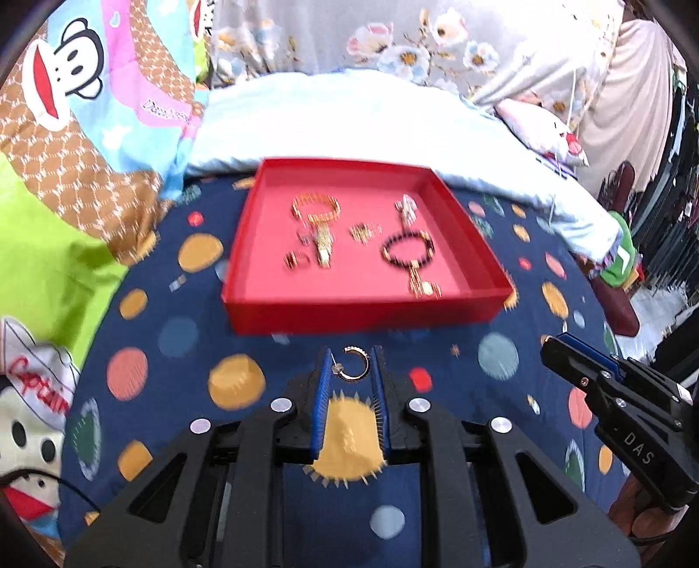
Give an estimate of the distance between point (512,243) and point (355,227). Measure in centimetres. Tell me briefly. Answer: The Euclidean distance from point (512,243) to point (355,227) measures 24 cm.
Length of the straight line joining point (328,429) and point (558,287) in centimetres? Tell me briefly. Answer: A string stretched from point (328,429) to point (558,287) would measure 36 cm.
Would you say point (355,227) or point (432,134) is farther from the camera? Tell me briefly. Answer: Of point (355,227) and point (432,134), the one sitting further away is point (432,134).
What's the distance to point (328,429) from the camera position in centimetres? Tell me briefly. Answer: The depth of point (328,429) is 17 cm.
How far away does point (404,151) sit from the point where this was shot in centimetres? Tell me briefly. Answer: Measured from the camera, point (404,151) is 42 cm away.
